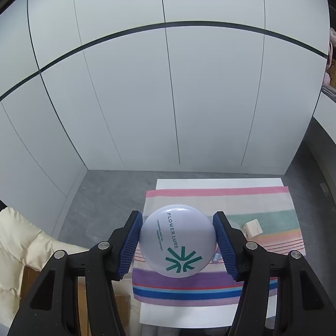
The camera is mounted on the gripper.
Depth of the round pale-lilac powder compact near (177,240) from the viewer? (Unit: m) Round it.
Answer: 0.10 m
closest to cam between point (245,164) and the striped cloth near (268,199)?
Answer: The striped cloth near (268,199)
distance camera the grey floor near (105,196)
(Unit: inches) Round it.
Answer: 47 in
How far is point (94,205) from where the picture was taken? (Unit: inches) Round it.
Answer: 45 in
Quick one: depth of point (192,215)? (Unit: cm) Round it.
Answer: 11 cm
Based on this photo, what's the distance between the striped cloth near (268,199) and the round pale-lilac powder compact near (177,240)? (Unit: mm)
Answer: 565 mm
